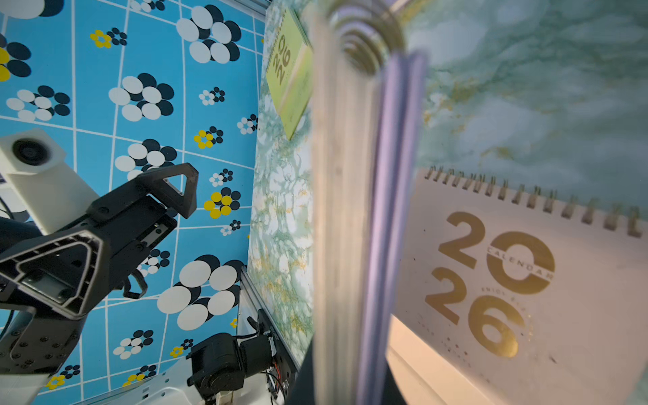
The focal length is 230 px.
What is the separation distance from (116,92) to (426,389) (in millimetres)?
776

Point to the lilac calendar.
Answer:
(358, 210)

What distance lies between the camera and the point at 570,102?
0.138m

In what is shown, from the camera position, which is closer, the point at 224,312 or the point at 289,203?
the point at 289,203

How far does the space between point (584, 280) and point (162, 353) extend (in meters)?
0.927

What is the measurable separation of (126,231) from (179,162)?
1.454 ft

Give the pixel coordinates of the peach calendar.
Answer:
(508, 280)

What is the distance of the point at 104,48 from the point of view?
19.69 inches

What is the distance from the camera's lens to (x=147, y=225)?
0.848ft

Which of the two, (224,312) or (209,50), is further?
(224,312)

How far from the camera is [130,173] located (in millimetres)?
562

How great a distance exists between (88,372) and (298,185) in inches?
28.52

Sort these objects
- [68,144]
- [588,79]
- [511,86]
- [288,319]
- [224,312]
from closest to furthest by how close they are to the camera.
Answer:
1. [588,79]
2. [511,86]
3. [288,319]
4. [68,144]
5. [224,312]

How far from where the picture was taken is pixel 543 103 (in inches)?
5.80

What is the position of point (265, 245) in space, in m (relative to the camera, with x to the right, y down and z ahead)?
(-0.174, 0.108, 0.556)

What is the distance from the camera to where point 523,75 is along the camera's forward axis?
15.6cm

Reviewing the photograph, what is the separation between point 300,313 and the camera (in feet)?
1.310

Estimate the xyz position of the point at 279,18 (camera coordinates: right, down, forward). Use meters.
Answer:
(-0.134, -0.392, 0.527)

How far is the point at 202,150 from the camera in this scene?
2.088 feet
